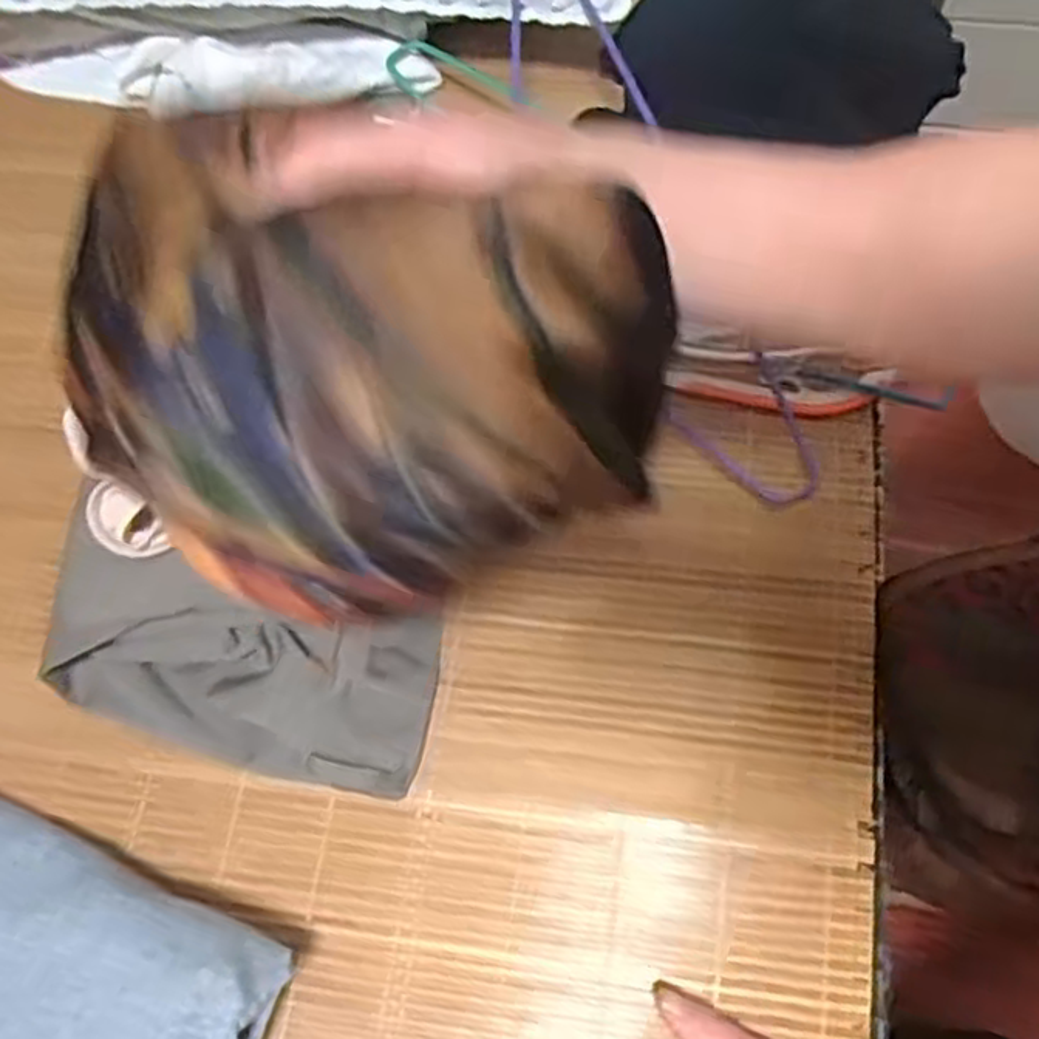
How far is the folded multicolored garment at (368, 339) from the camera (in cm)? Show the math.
Edges: (64, 355), (671, 355)
Actual size ≈ 19.5 cm
Size in pixels = 671 − 64 = 607 px
Focal length ≈ 980 px
Distance from the camera = focal length × actual size / size in pixels = 980 × 19.5 / 607 = 31.5 cm
